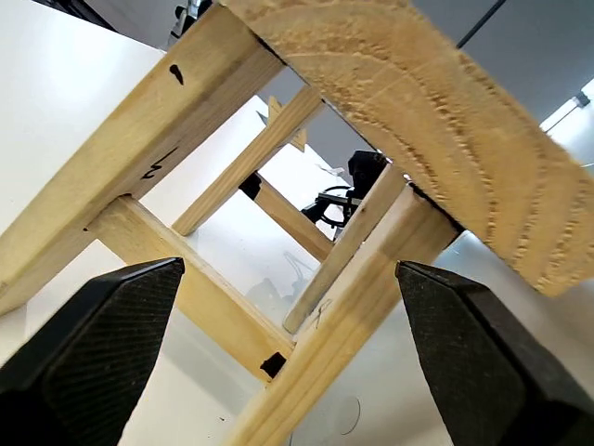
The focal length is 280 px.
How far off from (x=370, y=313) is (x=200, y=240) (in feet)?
0.834

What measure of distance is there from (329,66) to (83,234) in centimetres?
14.9

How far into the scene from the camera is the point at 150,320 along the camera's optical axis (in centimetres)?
8.2

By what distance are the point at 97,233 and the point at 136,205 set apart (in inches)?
0.95

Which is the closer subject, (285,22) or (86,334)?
(86,334)

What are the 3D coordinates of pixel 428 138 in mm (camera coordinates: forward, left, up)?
(90, -42, 33)

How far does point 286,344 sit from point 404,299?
76 millimetres

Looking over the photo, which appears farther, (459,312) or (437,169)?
(437,169)

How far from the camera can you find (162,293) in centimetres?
8.8

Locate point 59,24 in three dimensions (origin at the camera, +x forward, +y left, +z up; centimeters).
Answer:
(46.9, 40.4, 37.3)

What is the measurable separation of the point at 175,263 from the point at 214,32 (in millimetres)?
82

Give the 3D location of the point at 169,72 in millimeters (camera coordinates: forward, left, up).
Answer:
(105, 47, 63)

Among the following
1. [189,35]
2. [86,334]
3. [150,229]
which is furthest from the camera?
[150,229]

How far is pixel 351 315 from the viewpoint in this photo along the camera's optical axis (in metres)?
0.127

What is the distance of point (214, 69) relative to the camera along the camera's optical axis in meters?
0.104

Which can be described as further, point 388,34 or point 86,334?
point 388,34

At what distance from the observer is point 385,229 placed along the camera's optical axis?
0.115 meters

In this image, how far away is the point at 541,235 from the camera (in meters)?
0.090

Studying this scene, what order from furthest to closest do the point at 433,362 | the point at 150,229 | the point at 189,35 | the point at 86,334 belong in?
the point at 150,229 > the point at 189,35 > the point at 433,362 > the point at 86,334

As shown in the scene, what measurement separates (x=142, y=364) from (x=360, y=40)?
0.112m

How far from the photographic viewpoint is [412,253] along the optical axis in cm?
11.2

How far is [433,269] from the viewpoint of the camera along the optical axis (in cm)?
8.4

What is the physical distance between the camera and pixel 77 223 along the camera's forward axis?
0.453 ft
